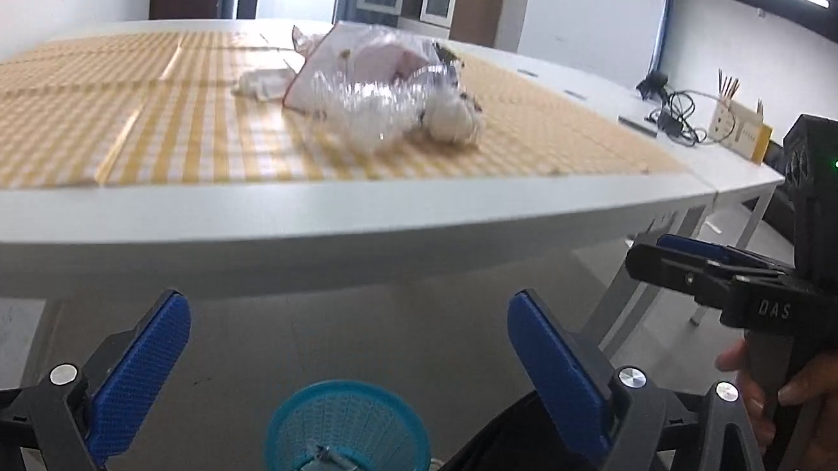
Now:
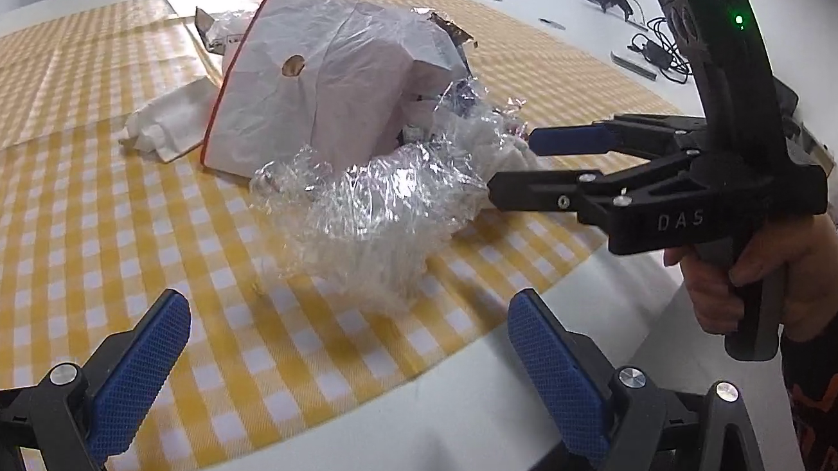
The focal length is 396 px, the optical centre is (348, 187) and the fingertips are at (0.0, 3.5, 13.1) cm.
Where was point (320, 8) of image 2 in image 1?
[366, 30]
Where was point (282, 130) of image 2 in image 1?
[333, 85]
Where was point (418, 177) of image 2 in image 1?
[393, 95]
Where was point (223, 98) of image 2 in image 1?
[302, 69]
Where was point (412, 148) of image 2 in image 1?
[396, 86]
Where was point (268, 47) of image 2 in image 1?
[333, 47]
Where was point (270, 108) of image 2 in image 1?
[328, 74]
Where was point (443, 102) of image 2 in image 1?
[420, 73]
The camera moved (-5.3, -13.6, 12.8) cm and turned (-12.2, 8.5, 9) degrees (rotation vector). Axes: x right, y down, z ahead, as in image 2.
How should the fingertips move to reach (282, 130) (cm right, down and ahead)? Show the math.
Same point in image 1: (333, 85)
Lens distortion: small
Corrected for the turn = (333, 85) rotated by (12.2, -8.5, -9) degrees = (245, -6)
Disparity in y = -6 - 130 = -136 px
Pixels from centre = -6 - 187 = -193 px
Depth = (focal length * move down - pixels from centre * move ahead) / disparity = (396 * (-13.6) - (-193) * 12.8) / (-136) = (-5385.6 - (-2470.4)) / (-136) = -2915.2 / (-136) = 21.4 cm
Right of the camera: about -3.7 cm
Down from the camera: about -3.2 cm
From the fingertips = (right, down, depth) - fingertips = (-3.7, -3.2, 21.4) - (0.0, 3.5, 13.1) = (-3.7, -6.7, 8.3) cm
Between the fingers? no
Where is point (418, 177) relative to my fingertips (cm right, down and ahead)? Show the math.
Same point in image 1: (393, 95)
Lens distortion: small
Corrected for the turn = (393, 95) rotated by (12.2, -8.5, -9) degrees = (312, -1)
Disparity in y = -1 - 177 = -178 px
Pixels from centre = -1 - 187 = -188 px
Depth = (focal length * move down - pixels from centre * move ahead) / disparity = (396 * (-13.6) - (-188) * 12.8) / (-178) = (-5385.6 - (-2406.4)) / (-178) = -2979.2 / (-178) = 16.7 cm
Right of the camera = (x - centre x) * depth / focal length = (418 - 348) * 16.7 / 396 = 3.0 cm
Down from the camera = (y - centre y) * depth / focal length = (177 - 187) * 16.7 / 396 = -0.4 cm
From the fingertips = (right, down, depth) - fingertips = (3.0, -0.4, 16.7) - (0.0, 3.5, 13.1) = (3.0, -3.9, 3.6) cm
Between the fingers? no
